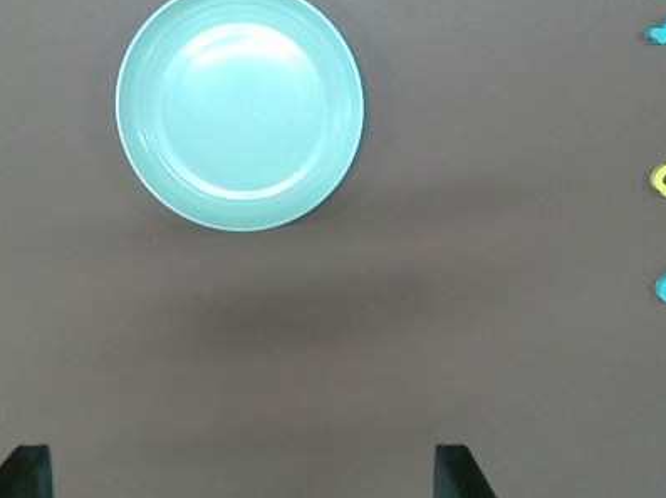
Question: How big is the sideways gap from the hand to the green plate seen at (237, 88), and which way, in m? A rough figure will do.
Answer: left: 0.03

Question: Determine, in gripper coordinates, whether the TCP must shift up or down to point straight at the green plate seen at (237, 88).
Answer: up

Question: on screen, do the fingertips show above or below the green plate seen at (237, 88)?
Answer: below

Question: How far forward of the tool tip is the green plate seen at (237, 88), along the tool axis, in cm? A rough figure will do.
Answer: 38

